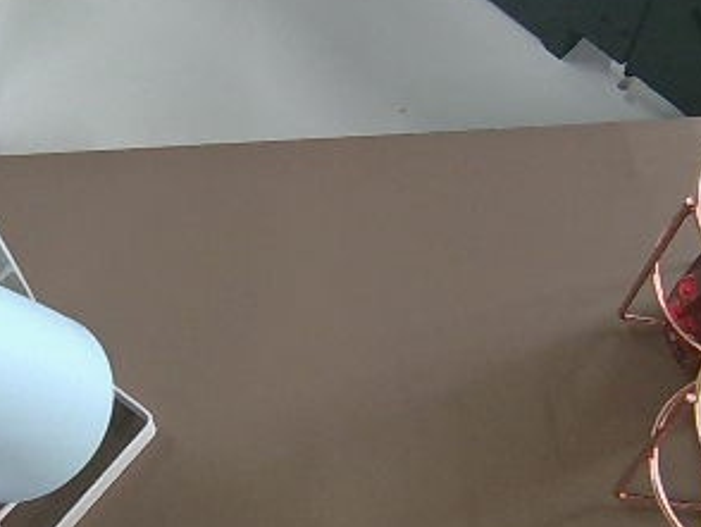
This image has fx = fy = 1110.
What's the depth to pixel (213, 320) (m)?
0.53 m or so.
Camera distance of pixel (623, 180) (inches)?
The camera is 23 in from pixel (623, 180).
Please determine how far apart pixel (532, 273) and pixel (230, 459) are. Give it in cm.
The distance is about 17 cm.
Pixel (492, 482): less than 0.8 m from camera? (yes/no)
Yes.
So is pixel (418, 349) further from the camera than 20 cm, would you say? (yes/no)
Yes.
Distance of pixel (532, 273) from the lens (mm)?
Somewhere near 548 mm.
